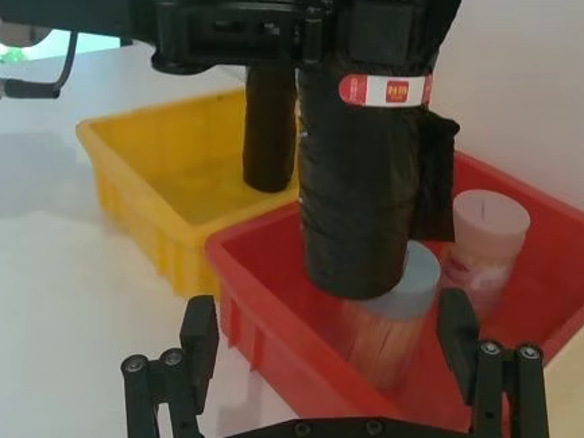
Input: Give the depth of pixel x=573, y=134 relative to the camera. (Unit: cm) Number only.
Output: 40.6
Input: Give the depth of the bag near x=370, y=175 relative to the camera. (Unit: cm) Number only.
Output: 19.5
Input: Give the depth of pixel x=273, y=185 relative to the camera. (Unit: cm) Number only.
Output: 48.1
